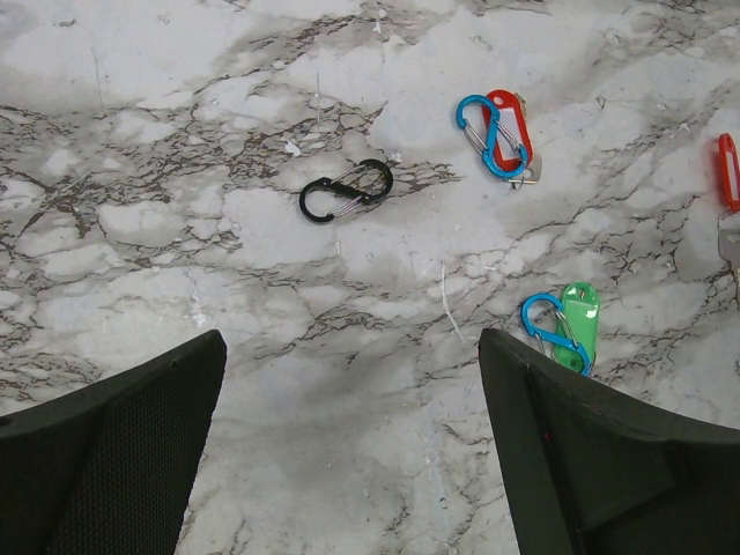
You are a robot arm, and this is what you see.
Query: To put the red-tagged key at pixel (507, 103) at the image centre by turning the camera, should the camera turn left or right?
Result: right
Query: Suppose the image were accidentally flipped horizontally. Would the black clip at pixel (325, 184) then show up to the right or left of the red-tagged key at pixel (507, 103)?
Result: right
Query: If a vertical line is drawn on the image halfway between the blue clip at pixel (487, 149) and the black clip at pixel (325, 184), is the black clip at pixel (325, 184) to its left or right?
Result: left
